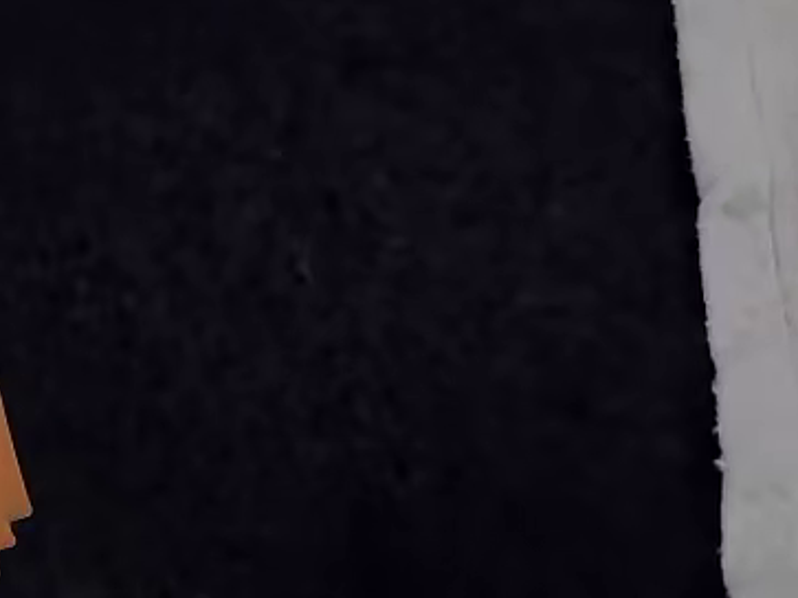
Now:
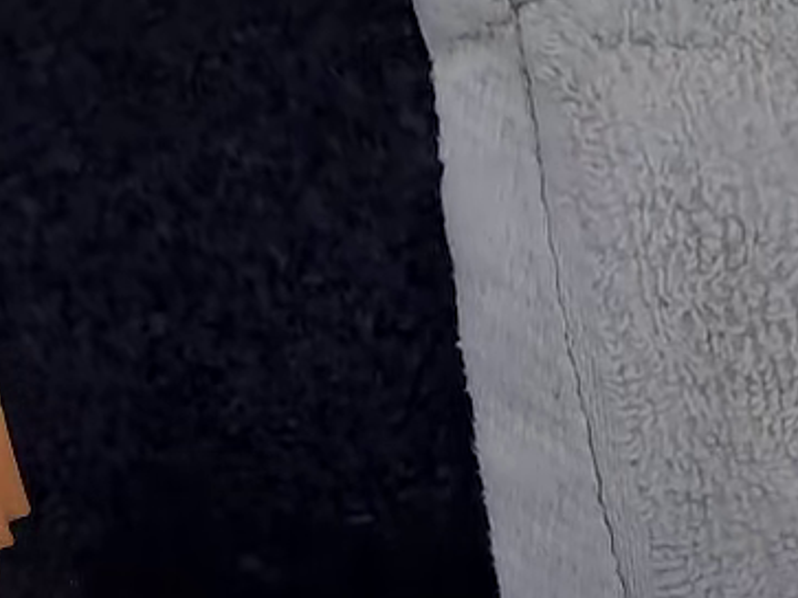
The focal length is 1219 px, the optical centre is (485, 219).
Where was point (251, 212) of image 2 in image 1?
out of view
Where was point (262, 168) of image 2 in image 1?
out of view
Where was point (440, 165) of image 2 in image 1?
out of view
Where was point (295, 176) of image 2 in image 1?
out of view
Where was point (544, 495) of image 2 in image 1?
[720, 93]
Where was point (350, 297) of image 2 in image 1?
out of view
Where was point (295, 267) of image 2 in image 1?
out of view
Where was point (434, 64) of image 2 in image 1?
out of view
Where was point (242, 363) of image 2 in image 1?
[540, 2]
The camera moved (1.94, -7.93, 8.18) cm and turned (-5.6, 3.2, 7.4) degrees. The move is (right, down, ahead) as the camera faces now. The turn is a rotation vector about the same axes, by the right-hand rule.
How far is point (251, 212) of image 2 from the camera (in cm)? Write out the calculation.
In image 1: out of view, so can't triangulate
Depth ≈ 14.3 cm
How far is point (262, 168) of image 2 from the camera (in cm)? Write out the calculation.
In image 1: out of view, so can't triangulate
Depth ≈ 14.4 cm
